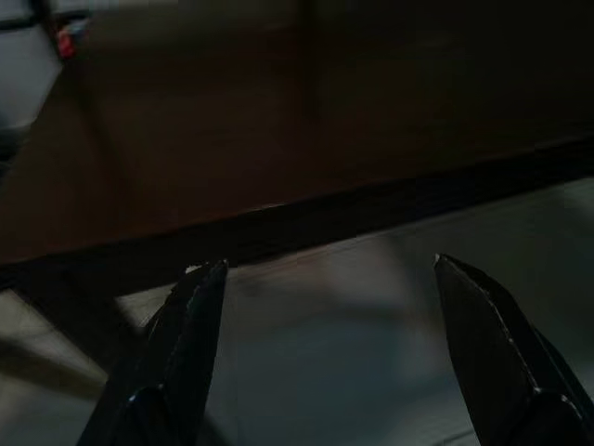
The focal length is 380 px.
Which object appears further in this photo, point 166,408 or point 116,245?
point 116,245

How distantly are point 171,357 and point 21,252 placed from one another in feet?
0.816

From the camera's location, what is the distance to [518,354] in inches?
2.82

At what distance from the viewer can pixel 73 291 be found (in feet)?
0.949

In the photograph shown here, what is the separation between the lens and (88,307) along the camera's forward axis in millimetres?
311

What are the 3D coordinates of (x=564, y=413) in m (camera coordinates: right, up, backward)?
(0.046, -0.033, -0.066)

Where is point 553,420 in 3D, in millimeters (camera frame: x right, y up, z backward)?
(45, -35, -67)

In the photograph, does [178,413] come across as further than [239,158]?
No

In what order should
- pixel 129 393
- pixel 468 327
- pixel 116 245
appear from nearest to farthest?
pixel 129 393
pixel 468 327
pixel 116 245

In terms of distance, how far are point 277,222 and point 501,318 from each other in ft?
0.652

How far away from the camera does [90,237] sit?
0.843 ft

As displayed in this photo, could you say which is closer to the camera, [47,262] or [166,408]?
[166,408]

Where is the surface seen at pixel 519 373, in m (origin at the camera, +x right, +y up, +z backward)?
(0.041, -0.028, -0.070)

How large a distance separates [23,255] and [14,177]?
0.110 m

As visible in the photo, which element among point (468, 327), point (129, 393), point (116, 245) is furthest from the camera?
point (116, 245)

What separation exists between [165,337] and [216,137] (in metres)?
0.270

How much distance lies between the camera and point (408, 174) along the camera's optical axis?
26.0 centimetres

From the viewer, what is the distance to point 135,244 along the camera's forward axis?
0.846ft

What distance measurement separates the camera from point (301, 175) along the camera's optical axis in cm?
27.3

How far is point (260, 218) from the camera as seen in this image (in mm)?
261

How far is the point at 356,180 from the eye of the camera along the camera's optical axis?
262 mm

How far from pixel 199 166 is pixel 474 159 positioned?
0.203 meters

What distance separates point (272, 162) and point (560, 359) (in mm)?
238
